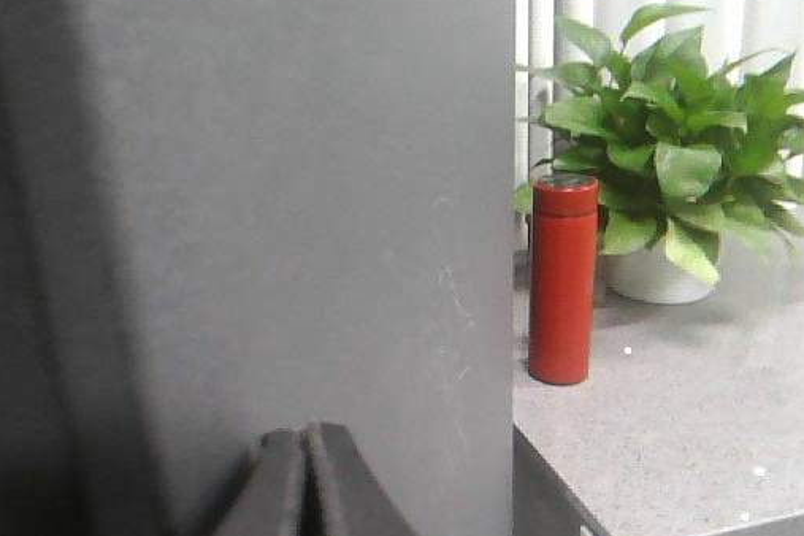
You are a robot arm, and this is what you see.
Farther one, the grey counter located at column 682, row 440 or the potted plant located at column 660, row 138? potted plant
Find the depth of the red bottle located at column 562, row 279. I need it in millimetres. 801
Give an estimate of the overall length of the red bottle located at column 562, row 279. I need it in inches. 8.9
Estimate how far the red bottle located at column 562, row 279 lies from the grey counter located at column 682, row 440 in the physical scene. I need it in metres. 0.186
